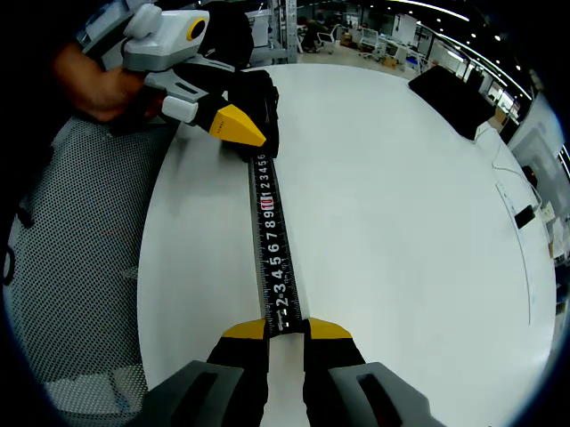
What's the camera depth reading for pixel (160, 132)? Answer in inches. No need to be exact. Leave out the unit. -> 9
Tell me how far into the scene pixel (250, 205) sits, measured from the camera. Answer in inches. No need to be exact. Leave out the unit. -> 7
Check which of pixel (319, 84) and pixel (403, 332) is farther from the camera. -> pixel (319, 84)
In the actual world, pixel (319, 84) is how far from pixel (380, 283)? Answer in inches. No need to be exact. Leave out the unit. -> 14
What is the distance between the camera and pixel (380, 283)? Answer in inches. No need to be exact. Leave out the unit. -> 5
